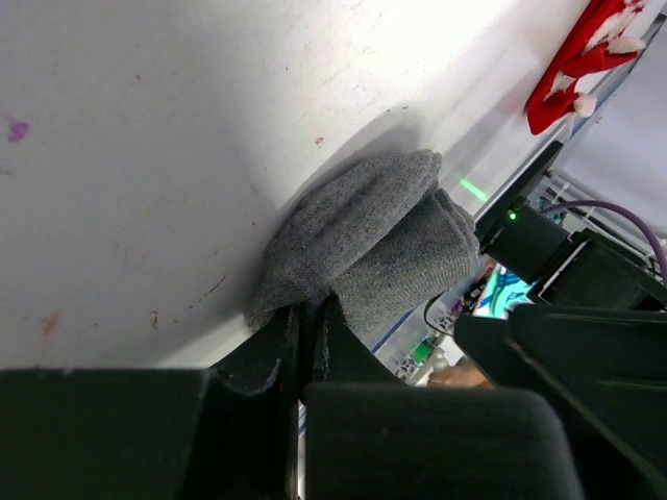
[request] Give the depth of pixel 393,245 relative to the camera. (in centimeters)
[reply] Approximately 14.0 cm.
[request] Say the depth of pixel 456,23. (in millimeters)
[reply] Somewhere near 120 mm.
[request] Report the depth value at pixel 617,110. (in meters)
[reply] It's 0.556 m away.
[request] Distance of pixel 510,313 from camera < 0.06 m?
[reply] No.
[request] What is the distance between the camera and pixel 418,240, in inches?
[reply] Roughly 5.5 in from the viewpoint.
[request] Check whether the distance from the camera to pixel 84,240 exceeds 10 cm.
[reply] No.
